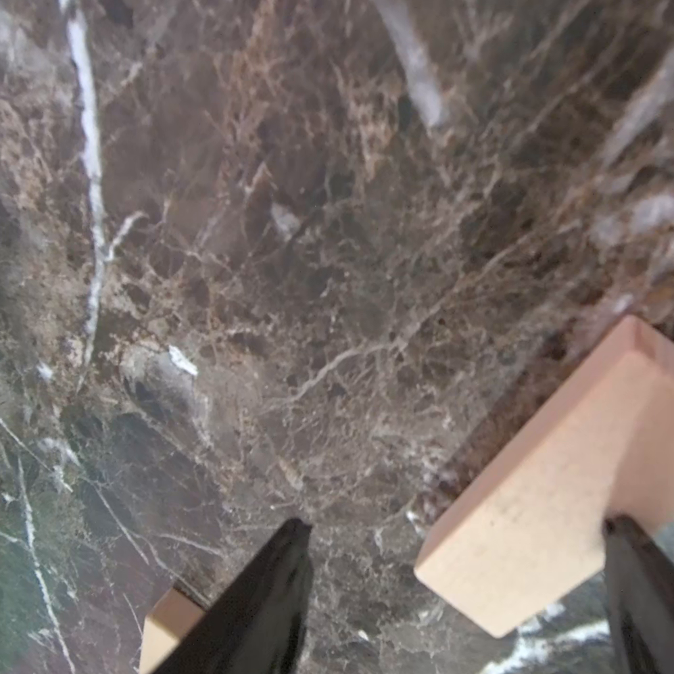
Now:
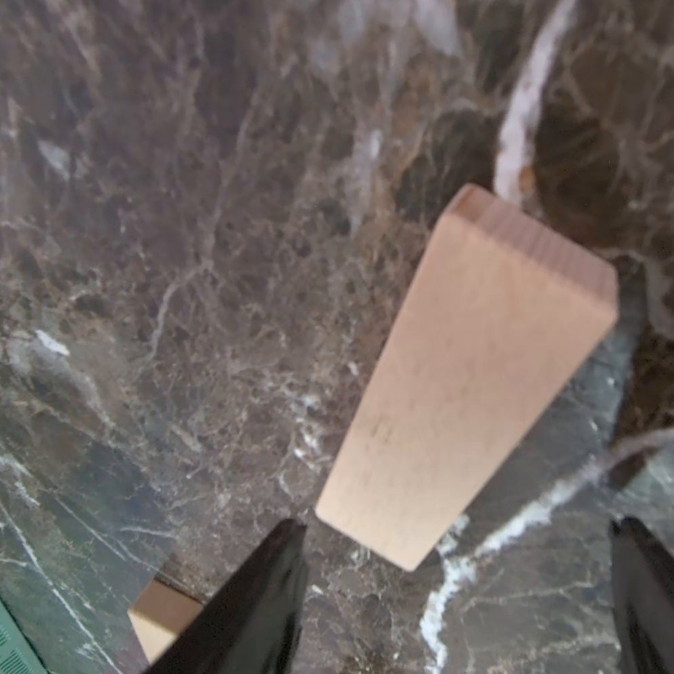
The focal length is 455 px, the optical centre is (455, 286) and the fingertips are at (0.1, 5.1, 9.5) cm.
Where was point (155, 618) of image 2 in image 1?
[168, 627]
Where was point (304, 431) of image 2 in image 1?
[427, 499]
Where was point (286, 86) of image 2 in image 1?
[558, 240]
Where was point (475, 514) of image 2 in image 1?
[572, 606]
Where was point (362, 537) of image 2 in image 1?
[457, 600]
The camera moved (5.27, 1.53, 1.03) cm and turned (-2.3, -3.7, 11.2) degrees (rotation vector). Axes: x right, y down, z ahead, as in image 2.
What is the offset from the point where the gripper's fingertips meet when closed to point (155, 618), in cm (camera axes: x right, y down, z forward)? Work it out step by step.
Same point in image 1: (168, 627)
Lens distortion: small
Without the rotation = (168, 627) rotated by (2.3, 3.7, -11.2) degrees = (279, 632)
Shift in x = 279 - 155 = 124 px
Pixels from centre = 279 - 455 = -176 px
Depth = (focal length * move right - pixels from centre * move ahead) / shift = (455 * 5.27 - (-176) * 1.03) / 124 = (2397.85 - (-181.28)) / 124 = 2579.13 / 124 = 20.8 cm
Right of the camera ~ -13.8 cm
Down from the camera ~ 14.2 cm
From the fingertips = (right, down, depth) - fingertips = (-13.8, 14.2, 20.8) - (0.1, 5.1, 9.5) = (-13.9, 9.1, 11.3) cm
If I closed now, would that point be between the fingertips? no
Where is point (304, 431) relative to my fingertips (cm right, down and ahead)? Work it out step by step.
Same point in image 1: (427, 499)
Lens distortion: small
Without the rotation = (427, 499) rotated by (2.3, 3.7, -11.2) degrees = (496, 476)
Shift in x = 496 - 304 = 192 px
Pixels from centre = 496 - 455 = 41 px
Depth = (focal length * move right - pixels from centre * move ahead) / shift = (455 * 5.27 - 41 * 1.03) / 192 = (2397.85 - 42.23) / 192 = 2355.62 / 192 = 12.3 cm
Right of the camera ~ -4.1 cm
Down from the camera ~ 3.7 cm
From the fingertips = (right, down, depth) - fingertips = (-4.1, 3.7, 12.3) - (0.1, 5.1, 9.5) = (-4.2, -1.4, 2.8) cm
If I closed now, would that point be between the fingertips? no
